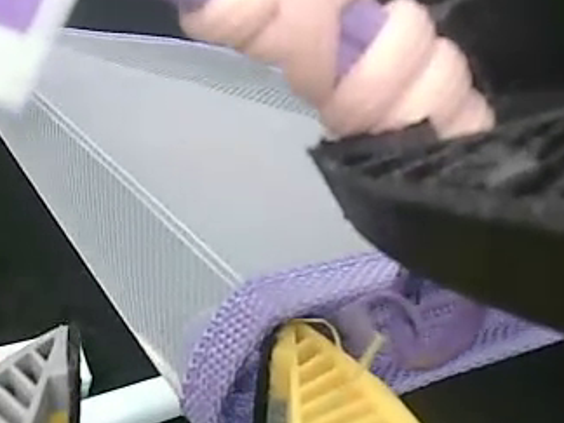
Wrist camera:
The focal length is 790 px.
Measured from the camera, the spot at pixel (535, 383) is 27 centimeters away.
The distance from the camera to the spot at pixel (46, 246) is 27 centimeters.
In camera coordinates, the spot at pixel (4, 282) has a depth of 26 centimeters.
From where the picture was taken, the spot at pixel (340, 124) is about 9 centimeters away.
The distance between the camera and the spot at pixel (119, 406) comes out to 22 centimeters.
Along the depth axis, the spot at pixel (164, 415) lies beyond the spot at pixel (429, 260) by 14 centimeters.
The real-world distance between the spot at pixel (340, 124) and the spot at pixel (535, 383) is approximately 20 centimeters.
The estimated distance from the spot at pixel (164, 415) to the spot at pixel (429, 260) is 16 centimeters.
